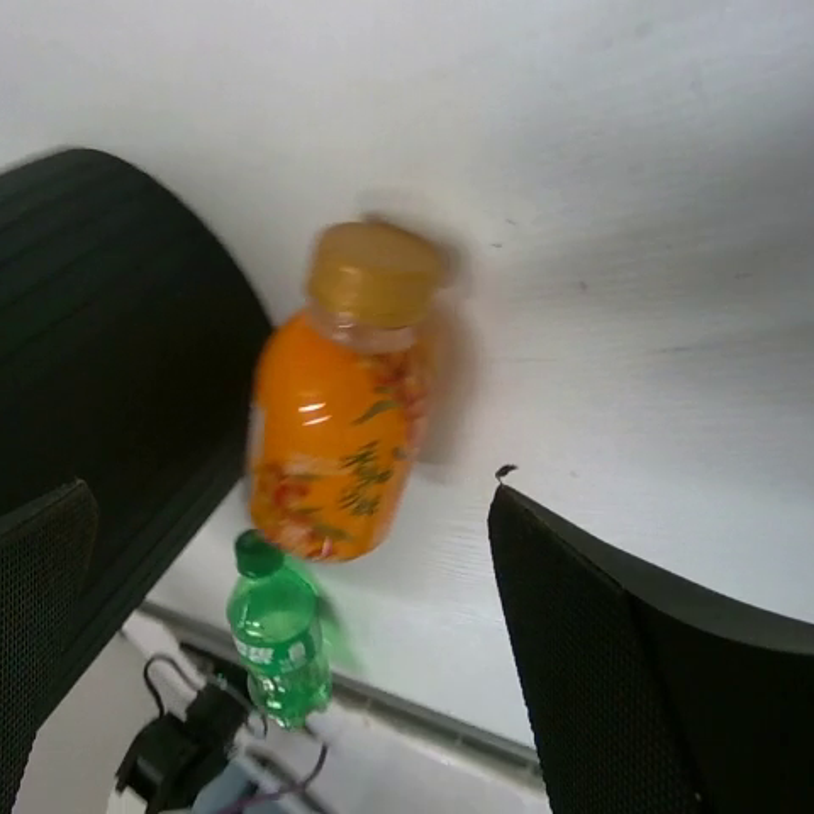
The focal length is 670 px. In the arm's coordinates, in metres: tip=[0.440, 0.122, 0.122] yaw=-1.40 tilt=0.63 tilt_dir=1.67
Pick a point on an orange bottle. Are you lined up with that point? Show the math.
Orange bottle: pixel (343, 377)
Going straight down, the gripper lands at: (501, 267)
Offset right in the image ≈ -0.025 m
Offset up in the image ≈ -0.025 m
Image right, in the arm's axes = (cos(yaw), sin(yaw)) = (cos(-1.40), sin(-1.40)) = (0.170, -0.985)
Image up, in the arm's axes = (-sin(yaw), cos(yaw)) = (0.985, 0.170)
Move = offset right × image right + offset up × image up = -0.025 × (0.170, -0.985) + (-0.025) × (0.985, 0.170) = (-0.029, 0.020) m
New position = tip + move = (0.440, 0.122) + (-0.029, 0.020) = (0.411, 0.142) m
Length of the move = √((-0.029)² + 0.020²) = 0.035 m
Lined up (within 0.02 m)? 0.035 ≥ 0.02, so no
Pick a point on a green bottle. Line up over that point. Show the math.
Green bottle: pixel (272, 602)
Going straight down, the gripper lands at: (501, 267)
Offset right in the image ≈ -0.087 m
Offset up in the image ≈ -0.291 m
Image right, in the arm's axes = (cos(yaw), sin(yaw)) = (cos(-1.40), sin(-1.40)) = (0.170, -0.985)
Image up, in the arm's axes = (-sin(yaw), cos(yaw)) = (0.985, 0.170)
Move = offset right × image right + offset up × image up = -0.087 × (0.170, -0.985) + (-0.291) × (0.985, 0.170) = (-0.301, 0.036) m
New position = tip + move = (0.440, 0.122) + (-0.301, 0.036) = (0.139, 0.158) m
Length of the move = √((-0.301)² + 0.036²) = 0.303 m
Already lined up (within 0.02 m)? 0.303 ≥ 0.02, so no
